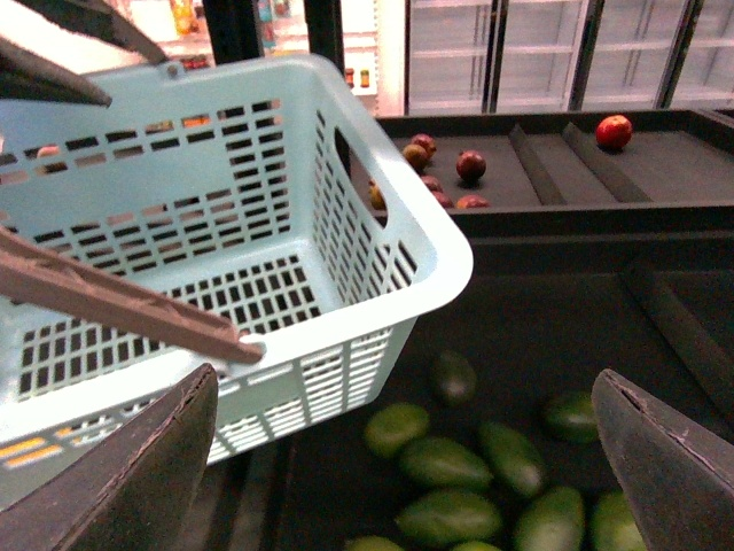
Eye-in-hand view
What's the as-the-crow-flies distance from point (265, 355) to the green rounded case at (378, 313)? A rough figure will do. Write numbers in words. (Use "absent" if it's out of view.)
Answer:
absent
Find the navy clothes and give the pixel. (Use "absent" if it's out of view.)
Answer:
absent
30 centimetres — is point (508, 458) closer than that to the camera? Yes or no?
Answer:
No
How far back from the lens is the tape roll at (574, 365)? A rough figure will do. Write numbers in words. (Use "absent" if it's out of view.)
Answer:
absent
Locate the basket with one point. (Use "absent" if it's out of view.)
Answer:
(263, 217)
